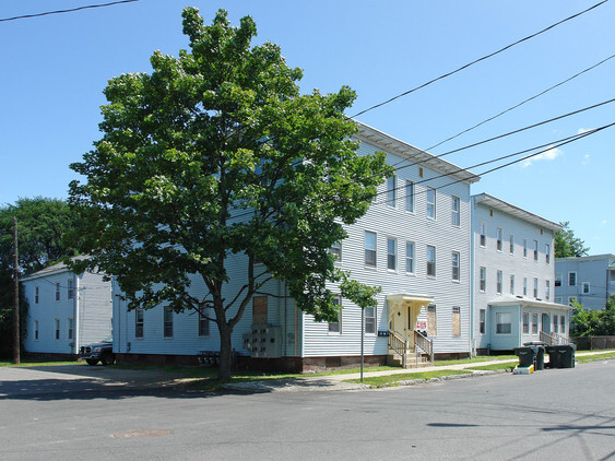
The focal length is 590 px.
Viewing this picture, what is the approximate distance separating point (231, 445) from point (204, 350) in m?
18.6

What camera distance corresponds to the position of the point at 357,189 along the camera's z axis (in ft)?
61.9

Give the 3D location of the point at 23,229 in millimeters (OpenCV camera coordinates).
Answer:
(-26989, -54, 55483)

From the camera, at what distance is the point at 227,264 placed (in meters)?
26.1

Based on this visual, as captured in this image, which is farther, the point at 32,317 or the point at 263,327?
the point at 32,317

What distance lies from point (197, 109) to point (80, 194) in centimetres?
468

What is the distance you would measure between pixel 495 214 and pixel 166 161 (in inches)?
1048

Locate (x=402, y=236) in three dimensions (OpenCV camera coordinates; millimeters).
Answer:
(4578, 289, 28567)

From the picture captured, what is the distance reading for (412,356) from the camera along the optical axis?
26.7 m

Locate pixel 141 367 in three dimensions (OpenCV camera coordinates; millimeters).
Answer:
(-8092, 6680, 28586)

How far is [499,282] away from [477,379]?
1766 centimetres

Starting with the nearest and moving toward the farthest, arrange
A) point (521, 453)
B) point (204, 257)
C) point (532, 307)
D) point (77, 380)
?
point (521, 453), point (204, 257), point (77, 380), point (532, 307)

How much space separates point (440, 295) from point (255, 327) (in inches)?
448

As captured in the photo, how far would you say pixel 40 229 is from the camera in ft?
188

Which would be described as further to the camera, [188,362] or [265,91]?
[188,362]

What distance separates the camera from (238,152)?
17005mm

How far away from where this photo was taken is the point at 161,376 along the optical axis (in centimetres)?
2371

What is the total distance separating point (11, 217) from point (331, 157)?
45738 mm

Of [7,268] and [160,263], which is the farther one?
[7,268]

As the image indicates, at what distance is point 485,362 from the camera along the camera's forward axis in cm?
3008

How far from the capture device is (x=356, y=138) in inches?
1046

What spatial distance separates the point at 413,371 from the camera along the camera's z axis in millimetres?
23746

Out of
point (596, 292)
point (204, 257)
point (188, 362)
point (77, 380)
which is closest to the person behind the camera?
point (204, 257)
